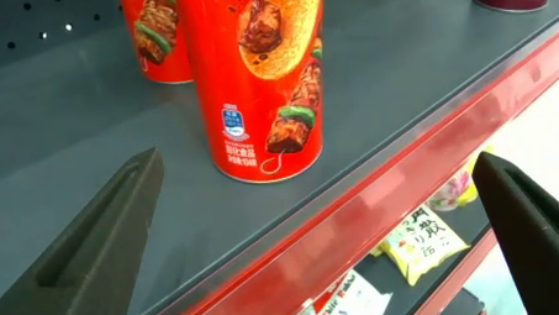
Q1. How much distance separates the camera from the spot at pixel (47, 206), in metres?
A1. Maybe 0.23m.

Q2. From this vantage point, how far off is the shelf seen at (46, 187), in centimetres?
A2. Around 24cm.

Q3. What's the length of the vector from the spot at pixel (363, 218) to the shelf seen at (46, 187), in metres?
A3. Roughly 0.18m.

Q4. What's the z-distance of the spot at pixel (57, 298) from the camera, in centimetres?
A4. I'd say 8cm.

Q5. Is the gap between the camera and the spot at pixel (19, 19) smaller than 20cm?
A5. Nope

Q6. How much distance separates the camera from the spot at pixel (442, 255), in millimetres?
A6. It's about 646mm away.

